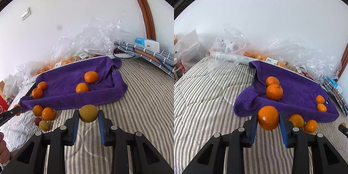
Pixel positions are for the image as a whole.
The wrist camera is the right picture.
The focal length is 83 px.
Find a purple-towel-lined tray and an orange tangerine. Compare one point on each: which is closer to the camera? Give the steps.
Purple-towel-lined tray: pixel (296, 85), depth ≈ 31.7 cm
Orange tangerine: pixel (268, 117), depth ≈ 10.1 cm
Comparison: 10.1 < 31.7
Closer to the camera: orange tangerine
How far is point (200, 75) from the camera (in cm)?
18.3
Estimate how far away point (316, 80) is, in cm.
39.3
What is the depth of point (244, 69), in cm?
29.0
